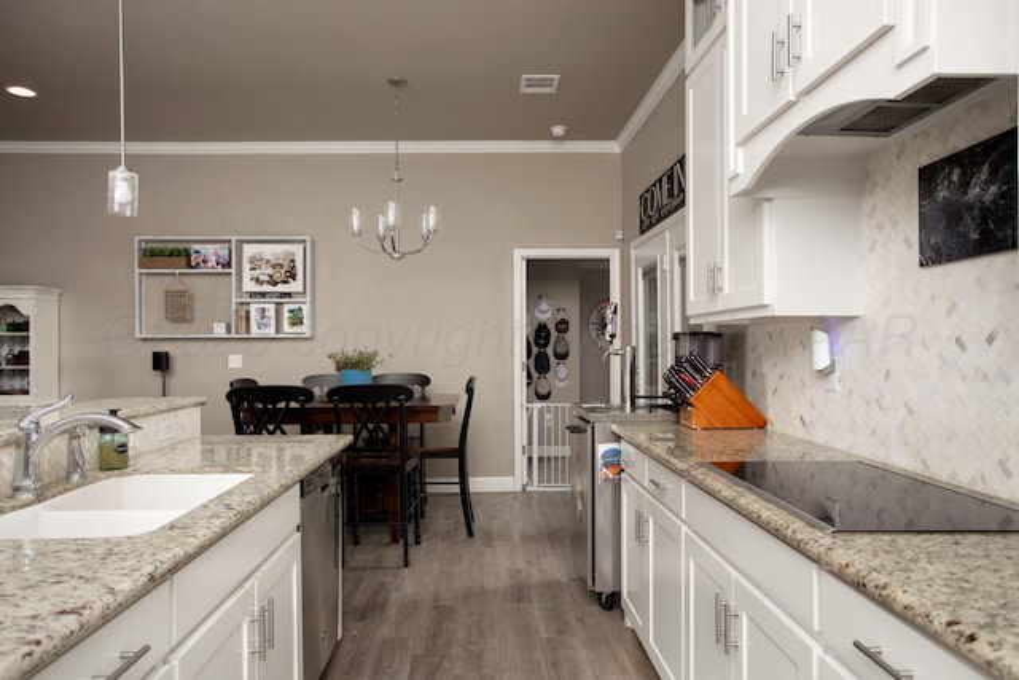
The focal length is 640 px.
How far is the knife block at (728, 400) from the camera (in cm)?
252.7
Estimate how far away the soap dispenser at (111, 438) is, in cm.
179.5
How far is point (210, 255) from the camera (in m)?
5.26
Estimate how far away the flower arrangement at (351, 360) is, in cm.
447.3
